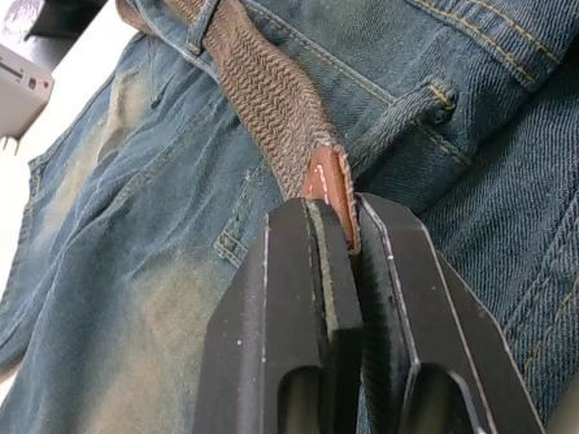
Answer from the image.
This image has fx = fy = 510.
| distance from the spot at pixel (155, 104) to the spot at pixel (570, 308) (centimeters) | 29.8 |
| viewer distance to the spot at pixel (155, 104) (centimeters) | 34.9 |
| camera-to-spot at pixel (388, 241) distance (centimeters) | 7.2 |
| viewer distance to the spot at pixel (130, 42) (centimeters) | 44.1 |
